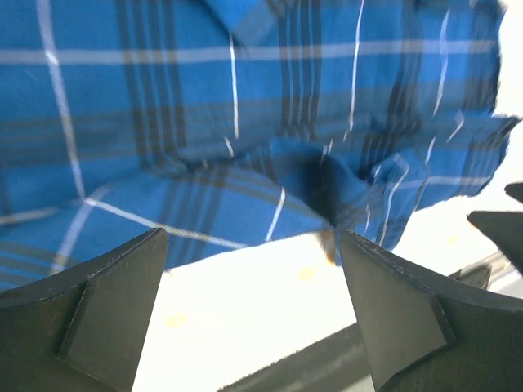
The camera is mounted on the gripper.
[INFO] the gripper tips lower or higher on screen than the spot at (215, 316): Higher.
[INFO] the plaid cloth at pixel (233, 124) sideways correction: 1.8 cm left.
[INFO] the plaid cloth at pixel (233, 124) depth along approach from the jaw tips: 13.6 cm.
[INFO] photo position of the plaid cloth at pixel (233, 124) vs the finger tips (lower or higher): Higher.
